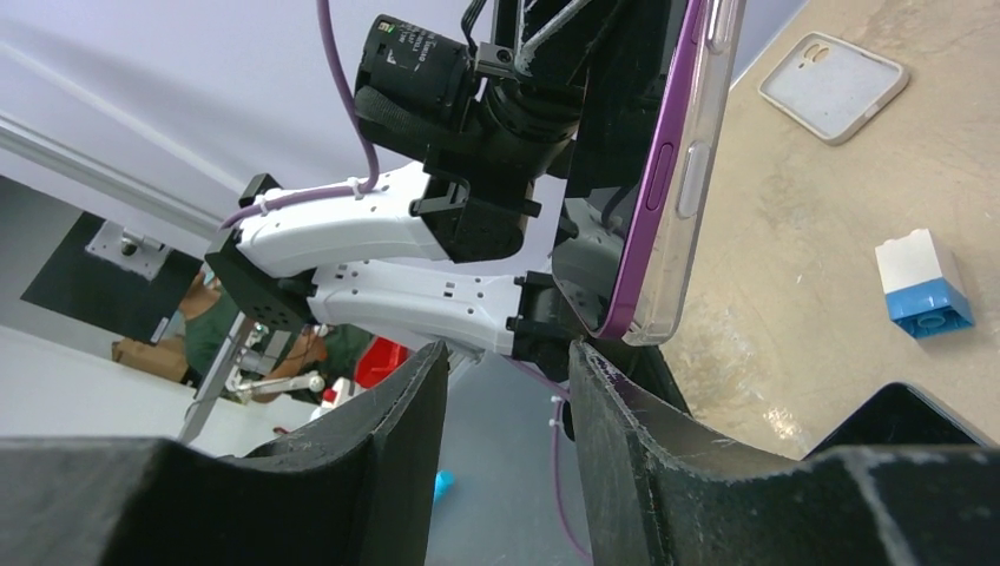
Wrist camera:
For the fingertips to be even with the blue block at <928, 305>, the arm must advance 4.6 in.
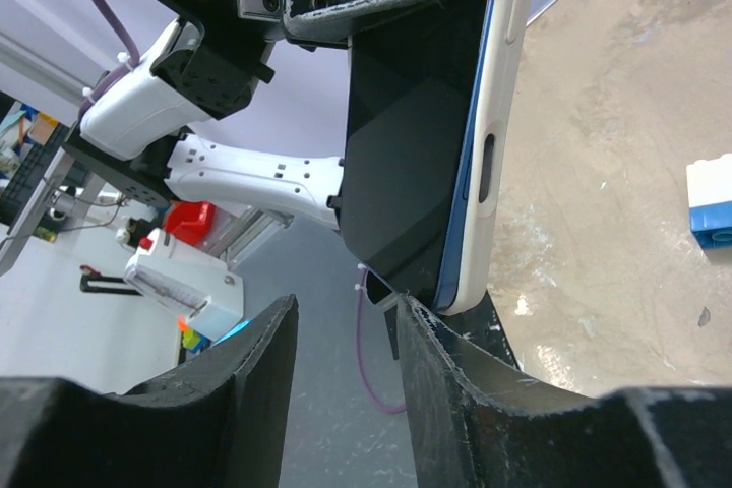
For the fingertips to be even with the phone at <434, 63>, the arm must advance 1.6 in.
